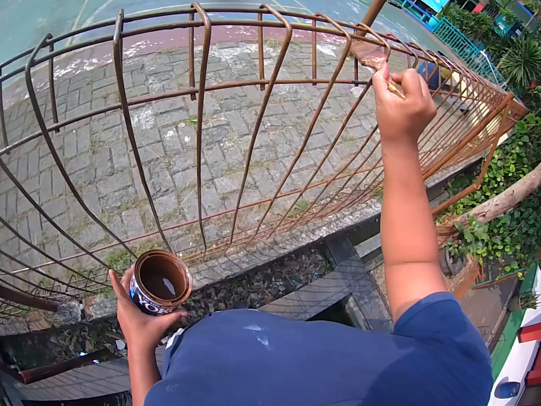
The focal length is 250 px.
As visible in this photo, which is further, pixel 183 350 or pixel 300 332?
pixel 183 350

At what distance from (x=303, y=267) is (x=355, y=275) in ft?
1.193

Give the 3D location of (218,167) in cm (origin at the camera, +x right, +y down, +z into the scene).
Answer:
(-28.3, -19.0, 131.5)

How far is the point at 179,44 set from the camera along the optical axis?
1.590 meters

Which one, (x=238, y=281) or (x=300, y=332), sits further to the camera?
(x=238, y=281)

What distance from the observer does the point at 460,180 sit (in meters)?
2.758

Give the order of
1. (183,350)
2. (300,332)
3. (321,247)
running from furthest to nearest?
(321,247)
(183,350)
(300,332)

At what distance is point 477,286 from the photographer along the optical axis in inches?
117.12

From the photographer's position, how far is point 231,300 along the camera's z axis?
4.652 ft

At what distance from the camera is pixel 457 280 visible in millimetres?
2316

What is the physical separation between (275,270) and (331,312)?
623 mm

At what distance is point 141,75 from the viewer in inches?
56.04

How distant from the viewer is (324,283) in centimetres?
153.0

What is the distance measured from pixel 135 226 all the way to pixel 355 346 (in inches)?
44.51

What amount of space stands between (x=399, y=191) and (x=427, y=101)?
0.135m

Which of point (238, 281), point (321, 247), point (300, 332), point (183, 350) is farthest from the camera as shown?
point (321, 247)

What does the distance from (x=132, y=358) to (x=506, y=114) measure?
186.0 centimetres

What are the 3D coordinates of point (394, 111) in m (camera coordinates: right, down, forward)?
(0.154, -0.116, 0.266)

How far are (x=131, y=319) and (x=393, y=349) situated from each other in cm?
37.7

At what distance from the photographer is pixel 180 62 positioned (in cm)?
155.5

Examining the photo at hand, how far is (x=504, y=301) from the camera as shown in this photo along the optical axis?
10.522ft

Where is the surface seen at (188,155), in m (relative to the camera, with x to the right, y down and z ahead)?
(-0.451, -0.256, 1.283)
